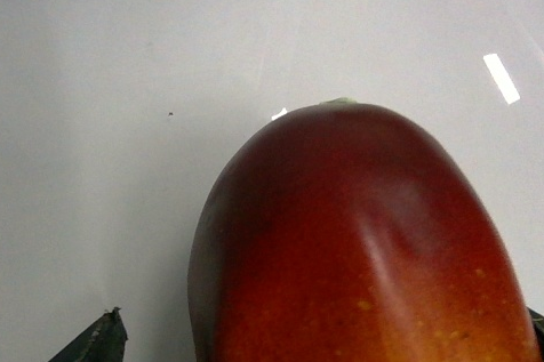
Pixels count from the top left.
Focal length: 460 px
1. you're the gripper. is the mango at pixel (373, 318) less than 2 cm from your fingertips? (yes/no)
no
